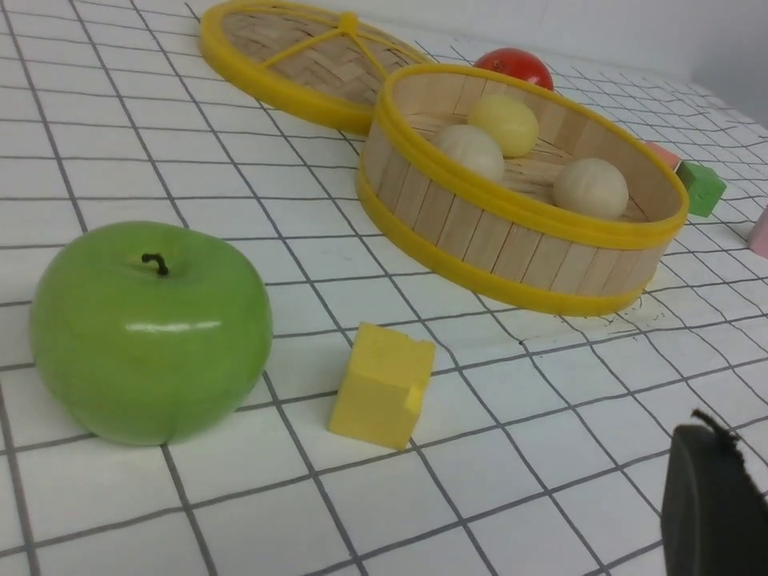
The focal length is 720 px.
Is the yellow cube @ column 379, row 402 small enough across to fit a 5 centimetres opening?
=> Yes.
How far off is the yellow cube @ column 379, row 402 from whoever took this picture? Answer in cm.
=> 29.5
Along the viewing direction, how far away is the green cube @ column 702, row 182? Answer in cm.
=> 63.1
